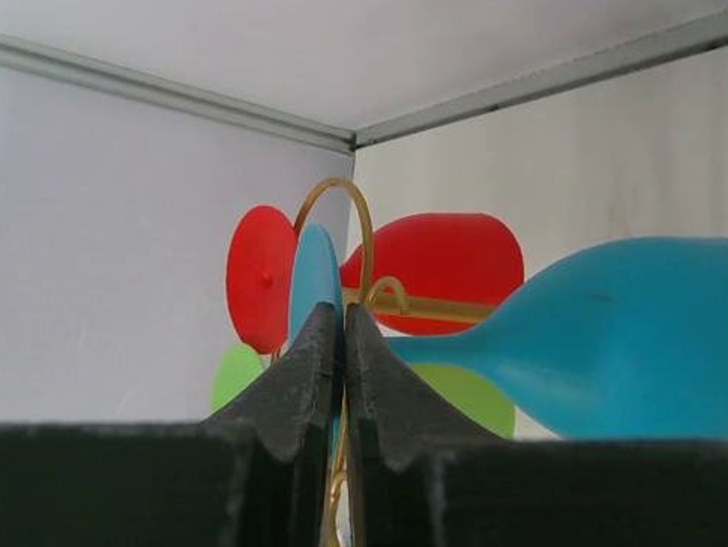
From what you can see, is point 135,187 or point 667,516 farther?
point 135,187

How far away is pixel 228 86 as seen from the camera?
737mm

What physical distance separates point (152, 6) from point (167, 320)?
39.3 cm

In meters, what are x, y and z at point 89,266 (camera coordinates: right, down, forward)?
(-0.337, -0.008, 0.707)

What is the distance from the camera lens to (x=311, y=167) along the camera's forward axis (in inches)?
34.81

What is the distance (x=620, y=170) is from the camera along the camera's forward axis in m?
0.514

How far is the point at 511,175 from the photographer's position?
2.020 feet

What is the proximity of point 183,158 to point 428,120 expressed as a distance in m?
0.326

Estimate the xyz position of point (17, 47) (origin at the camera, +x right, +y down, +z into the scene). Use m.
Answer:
(-0.392, -0.255, 0.635)

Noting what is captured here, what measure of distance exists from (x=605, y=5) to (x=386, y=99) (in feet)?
1.038

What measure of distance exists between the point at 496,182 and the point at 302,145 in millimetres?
351

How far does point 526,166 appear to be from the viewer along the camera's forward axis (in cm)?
60.0

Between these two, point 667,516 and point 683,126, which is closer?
point 667,516

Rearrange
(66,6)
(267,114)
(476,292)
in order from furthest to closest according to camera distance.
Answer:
(267,114), (66,6), (476,292)

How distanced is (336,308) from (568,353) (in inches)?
3.03

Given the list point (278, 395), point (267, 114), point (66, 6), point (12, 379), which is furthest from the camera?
point (267, 114)

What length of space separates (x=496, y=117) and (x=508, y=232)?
30.4 centimetres

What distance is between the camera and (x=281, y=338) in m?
0.283

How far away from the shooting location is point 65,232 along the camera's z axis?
68.9cm

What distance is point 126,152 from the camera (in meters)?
0.727

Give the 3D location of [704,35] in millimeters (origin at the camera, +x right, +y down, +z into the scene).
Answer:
(276, -193, 469)

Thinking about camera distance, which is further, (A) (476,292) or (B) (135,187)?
(B) (135,187)

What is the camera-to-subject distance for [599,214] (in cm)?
52.8
